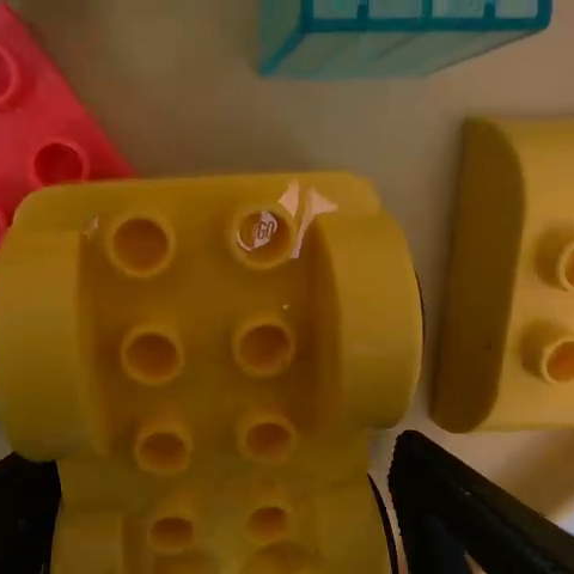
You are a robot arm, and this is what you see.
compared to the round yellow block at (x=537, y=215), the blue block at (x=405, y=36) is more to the left in this shot.
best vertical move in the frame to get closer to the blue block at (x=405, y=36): up
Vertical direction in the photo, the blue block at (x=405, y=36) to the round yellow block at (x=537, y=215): down.
